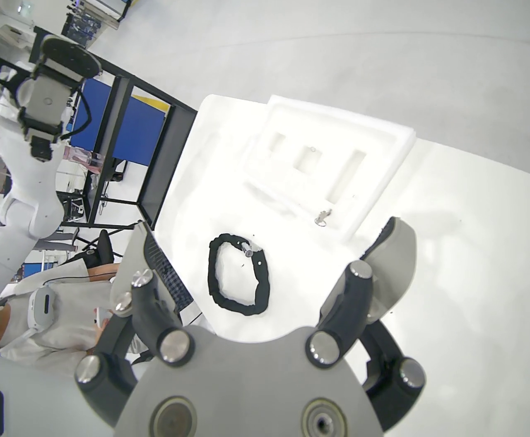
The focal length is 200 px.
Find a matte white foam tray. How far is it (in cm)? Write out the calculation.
Pixel: (317, 158)
Endpoints: (292, 211), (347, 111)
Apparent span = sqrt((347 - 292)**2 + (211 - 111)**2) = 114 px
Actual span ~ 20.7 cm
Depth = focal length * actual span / apparent span = 200 * 20.7 / 114 = 36.3 cm
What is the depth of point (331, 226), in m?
0.343
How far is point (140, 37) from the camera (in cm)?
343.9
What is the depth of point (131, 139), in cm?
177.6
